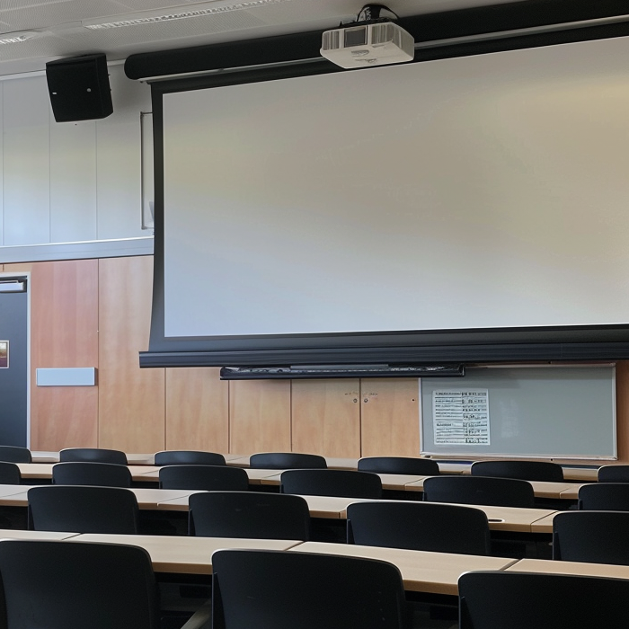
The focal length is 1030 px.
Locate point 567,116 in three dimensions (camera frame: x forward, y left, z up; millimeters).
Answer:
(7969, -1914, 1501)

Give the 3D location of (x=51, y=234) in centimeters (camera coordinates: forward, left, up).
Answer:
(1006, 259, 78)

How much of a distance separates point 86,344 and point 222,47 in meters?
3.11

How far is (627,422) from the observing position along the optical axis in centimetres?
802

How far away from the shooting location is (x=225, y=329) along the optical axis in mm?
9002

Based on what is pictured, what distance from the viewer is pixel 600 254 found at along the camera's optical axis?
307 inches

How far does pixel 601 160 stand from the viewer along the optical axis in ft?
25.8

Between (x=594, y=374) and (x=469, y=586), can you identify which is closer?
(x=469, y=586)

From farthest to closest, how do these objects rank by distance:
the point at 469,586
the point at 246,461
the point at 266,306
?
the point at 266,306 > the point at 246,461 > the point at 469,586

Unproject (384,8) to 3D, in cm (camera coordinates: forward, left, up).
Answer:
(824, -55, 242)

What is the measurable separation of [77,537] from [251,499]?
913mm

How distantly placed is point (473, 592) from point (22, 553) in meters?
1.19

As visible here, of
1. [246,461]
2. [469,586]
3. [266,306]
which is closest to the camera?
[469,586]

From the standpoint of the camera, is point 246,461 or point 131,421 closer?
point 246,461

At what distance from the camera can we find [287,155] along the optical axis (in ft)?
29.1

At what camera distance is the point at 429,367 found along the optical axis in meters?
8.33

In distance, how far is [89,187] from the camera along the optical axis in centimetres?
989

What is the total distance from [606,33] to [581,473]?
3408mm

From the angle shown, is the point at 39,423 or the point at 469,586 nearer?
the point at 469,586

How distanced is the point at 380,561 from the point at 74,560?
0.82m

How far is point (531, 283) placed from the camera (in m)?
8.02

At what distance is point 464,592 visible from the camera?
2.34 metres

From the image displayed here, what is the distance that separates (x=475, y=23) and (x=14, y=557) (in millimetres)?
6534
